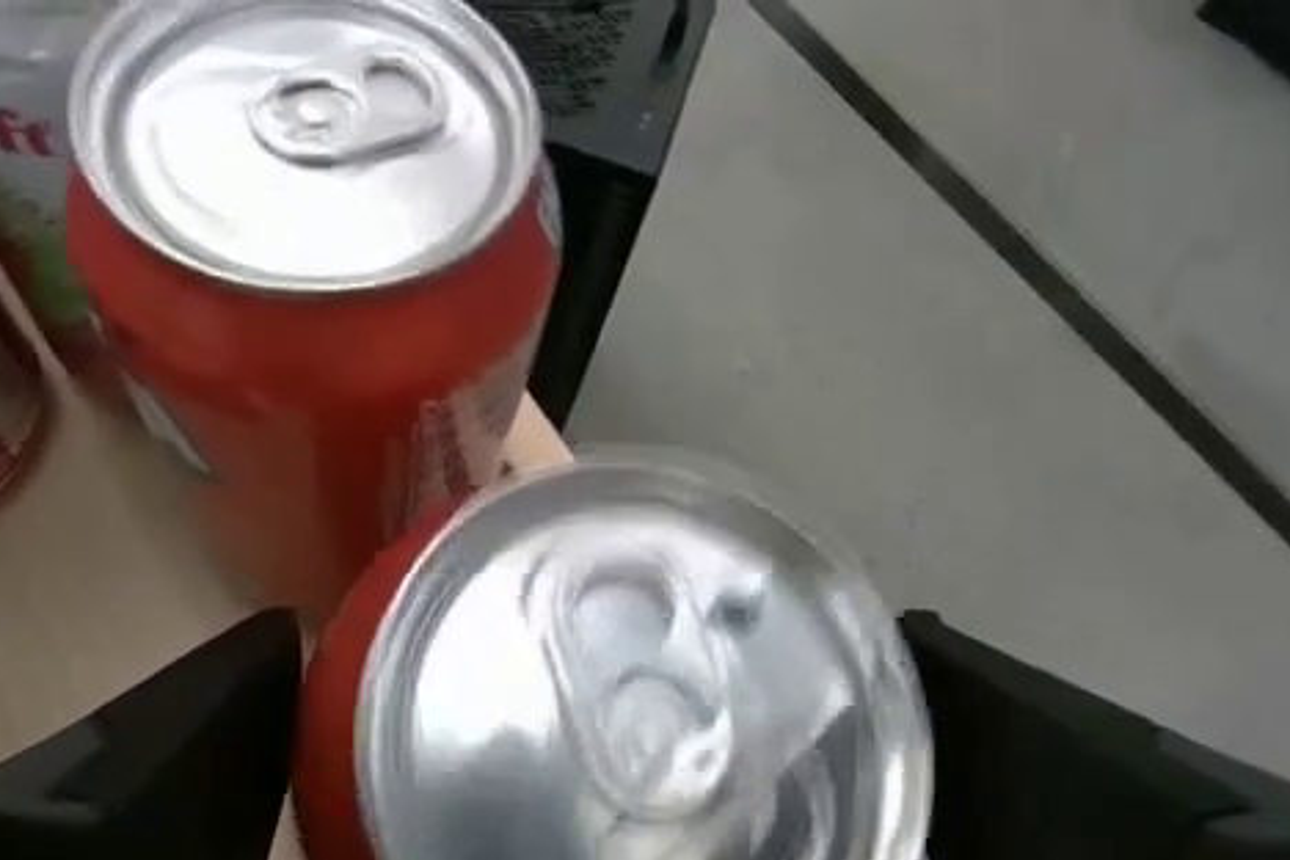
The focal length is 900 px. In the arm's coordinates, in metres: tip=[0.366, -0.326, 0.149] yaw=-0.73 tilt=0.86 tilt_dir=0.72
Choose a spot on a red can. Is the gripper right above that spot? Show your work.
Red can: pixel (621, 745)
Where the gripper would land: (602, 653)
Gap right in the image: about -0.005 m (measured parallel to the ground, though from here the point appears right of the landing spot)
Gap up in the image: about -0.017 m
Image right, in the arm's axes = (cos(yaw), sin(yaw)) = (cos(-0.73), sin(-0.73)) = (0.745, -0.667)
Image up, in the arm's axes = (-sin(yaw), cos(yaw)) = (0.667, 0.745)
Move = gap right * image right + gap up * image up = -0.005 * (0.745, -0.667) + (-0.017) * (0.667, 0.745) = (-0.015, -0.009) m
Goal = tip + move = (0.366, -0.326) + (-0.015, -0.009) = (0.351, -0.335) m
Distance to move = sqrt((-0.015)^2 + (-0.009)^2) = 0.017 m
Lined up (within 0.02 m)? 0.017 < 0.02, so yes
